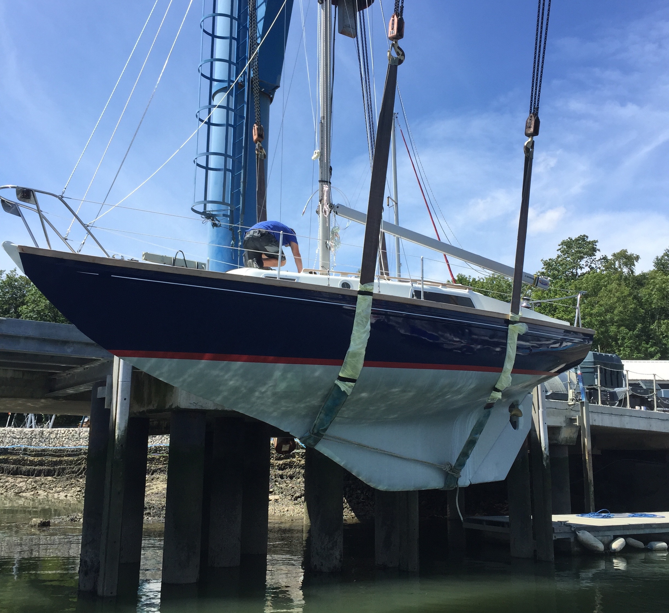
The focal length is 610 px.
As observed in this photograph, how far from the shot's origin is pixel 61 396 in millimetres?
11148

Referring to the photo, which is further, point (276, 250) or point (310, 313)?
point (276, 250)

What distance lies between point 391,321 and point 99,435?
4.41 metres

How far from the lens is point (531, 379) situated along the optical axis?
8781mm

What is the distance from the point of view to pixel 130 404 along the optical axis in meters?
8.98

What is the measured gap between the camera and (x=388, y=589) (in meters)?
8.34

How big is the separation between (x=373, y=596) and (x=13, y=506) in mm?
17106

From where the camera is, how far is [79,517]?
57.0 feet

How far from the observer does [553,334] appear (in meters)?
8.76

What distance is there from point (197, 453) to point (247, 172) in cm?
773

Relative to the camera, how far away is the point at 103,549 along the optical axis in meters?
6.98

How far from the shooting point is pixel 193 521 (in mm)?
7895

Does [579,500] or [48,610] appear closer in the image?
[48,610]

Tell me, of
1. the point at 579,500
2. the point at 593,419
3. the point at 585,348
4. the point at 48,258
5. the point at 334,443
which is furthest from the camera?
the point at 579,500

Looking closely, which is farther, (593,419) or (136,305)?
(593,419)

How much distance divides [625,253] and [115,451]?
132 feet

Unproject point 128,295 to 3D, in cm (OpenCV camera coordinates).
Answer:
(-204, -11, 603)

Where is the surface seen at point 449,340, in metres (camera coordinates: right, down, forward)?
(1.42, 0.42, 7.56)

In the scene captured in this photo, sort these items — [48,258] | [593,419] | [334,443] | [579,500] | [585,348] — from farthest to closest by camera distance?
[579,500] → [593,419] → [585,348] → [334,443] → [48,258]

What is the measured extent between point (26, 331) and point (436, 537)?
405 inches

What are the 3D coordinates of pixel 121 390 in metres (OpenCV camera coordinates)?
(-2.63, 1.04, 7.52)

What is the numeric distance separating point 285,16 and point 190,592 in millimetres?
12416

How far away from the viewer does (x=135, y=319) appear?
20.0ft
